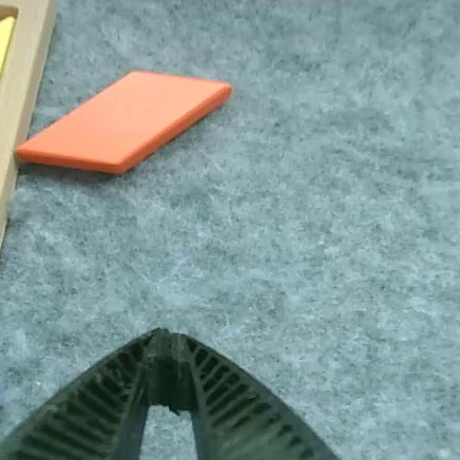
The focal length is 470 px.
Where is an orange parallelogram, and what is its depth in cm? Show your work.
Location: (125, 118)
Endpoints: (103, 90), (147, 156)
Size in pixels = √((147 − 103)² + (156 − 90)²) = 79 px
Real size ≈ 2.7 cm
Depth = focal length × real size / size in pixels = 470 × 2.7 / 79 = 16.1 cm
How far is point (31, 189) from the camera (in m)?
0.16
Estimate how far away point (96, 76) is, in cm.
17.2
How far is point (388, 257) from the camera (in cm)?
16.1
